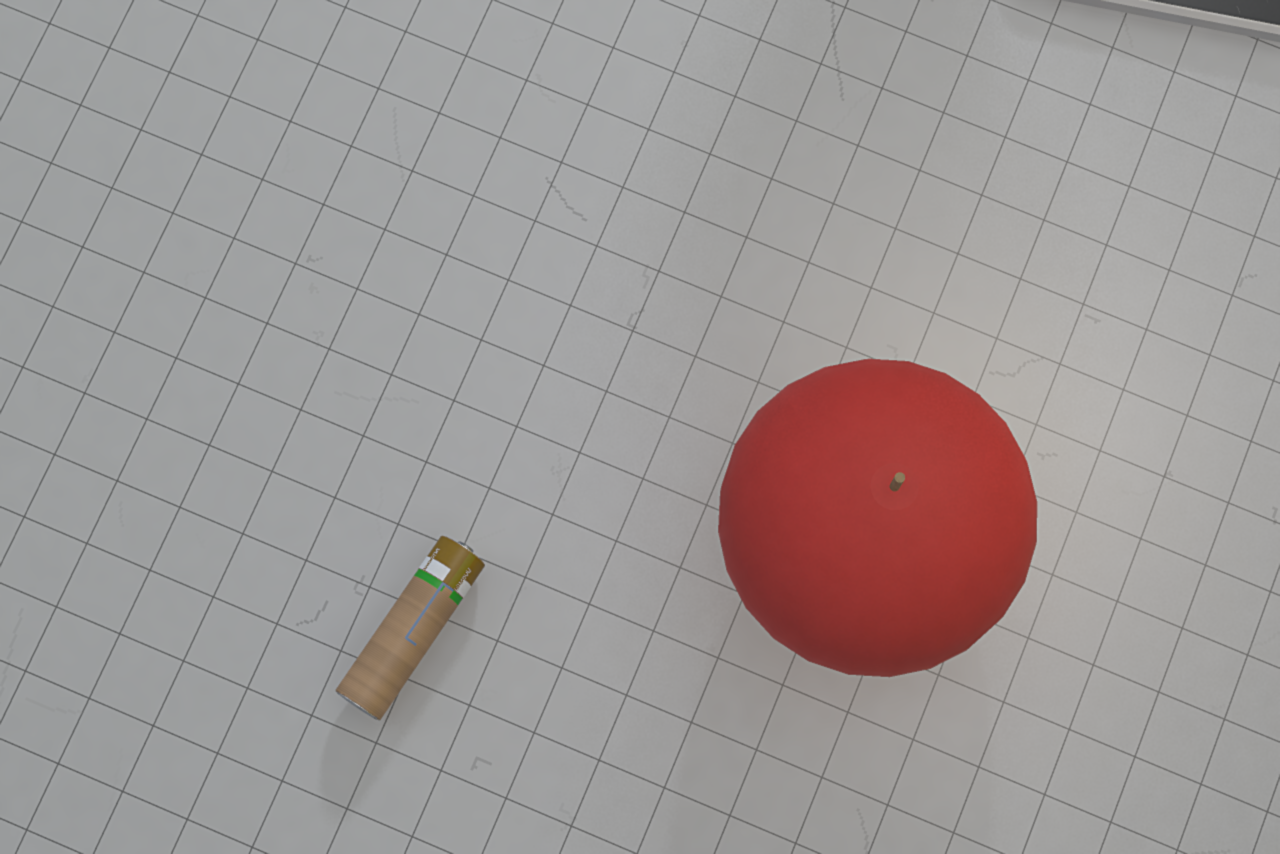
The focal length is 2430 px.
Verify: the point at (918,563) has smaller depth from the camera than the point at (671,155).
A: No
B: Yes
B
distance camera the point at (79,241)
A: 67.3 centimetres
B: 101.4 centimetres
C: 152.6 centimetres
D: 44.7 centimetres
A
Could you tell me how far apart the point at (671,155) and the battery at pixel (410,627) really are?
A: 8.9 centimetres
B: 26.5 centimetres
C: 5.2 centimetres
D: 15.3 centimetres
D
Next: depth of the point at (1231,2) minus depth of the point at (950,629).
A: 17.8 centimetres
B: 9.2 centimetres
B
